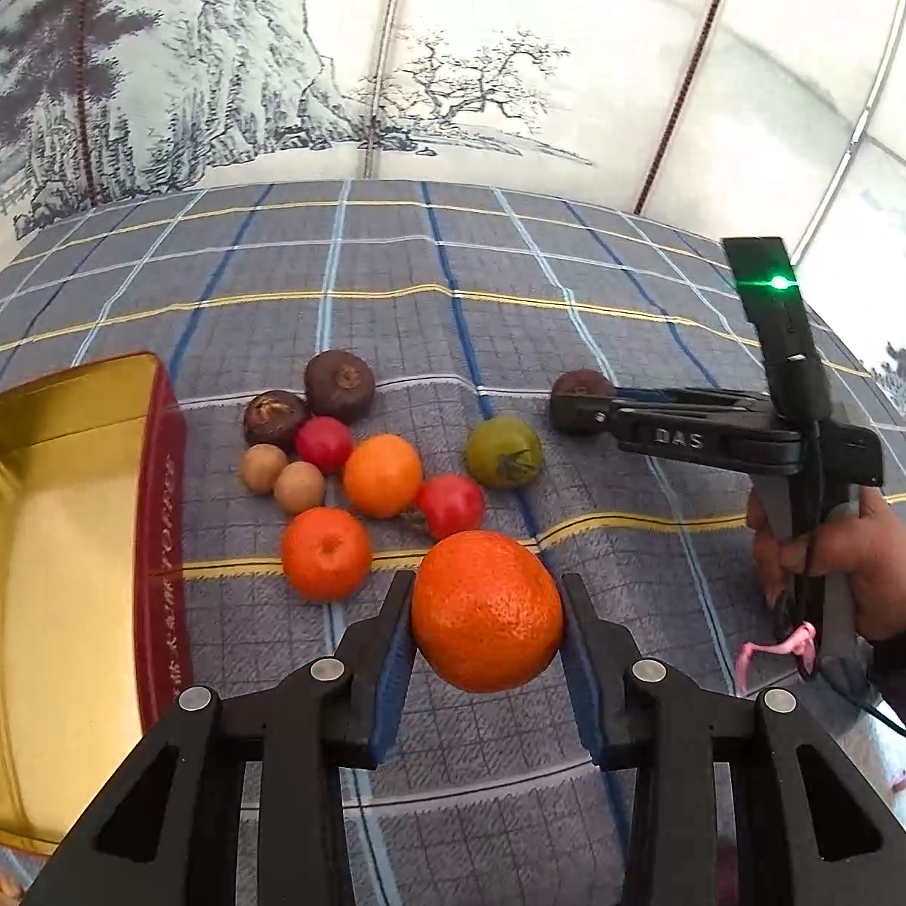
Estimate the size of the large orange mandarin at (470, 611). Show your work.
True span: about 3.5 cm
Endpoints: (412, 611), (562, 611)
Span in pixels = 562 - 412 = 150 px
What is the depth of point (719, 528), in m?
0.25
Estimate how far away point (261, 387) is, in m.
0.24
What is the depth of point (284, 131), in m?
0.49
